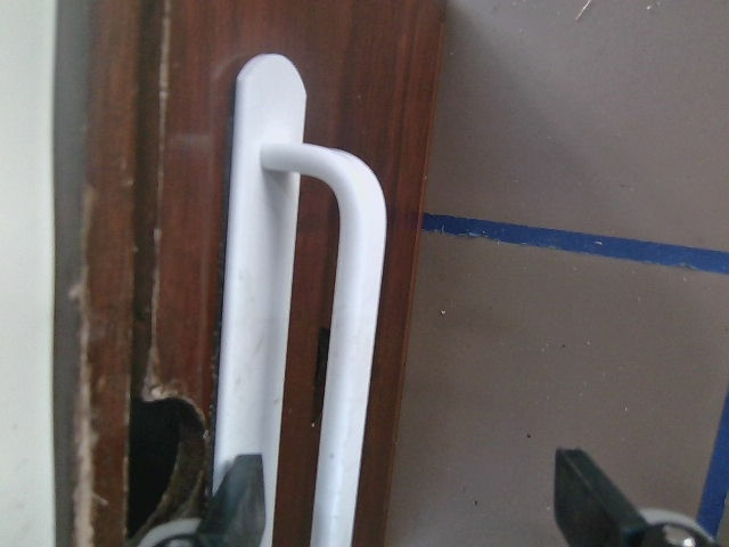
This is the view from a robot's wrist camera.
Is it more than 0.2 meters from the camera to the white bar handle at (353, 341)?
no
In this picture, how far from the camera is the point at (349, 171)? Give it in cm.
about 13.3 centimeters
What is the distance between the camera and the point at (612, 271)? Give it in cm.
about 25.0 centimeters
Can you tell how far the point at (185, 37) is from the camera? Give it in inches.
about 4.8 inches
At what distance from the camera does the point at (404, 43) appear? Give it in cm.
about 22.8 centimeters
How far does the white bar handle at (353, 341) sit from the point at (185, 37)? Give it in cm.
about 8.4 centimeters
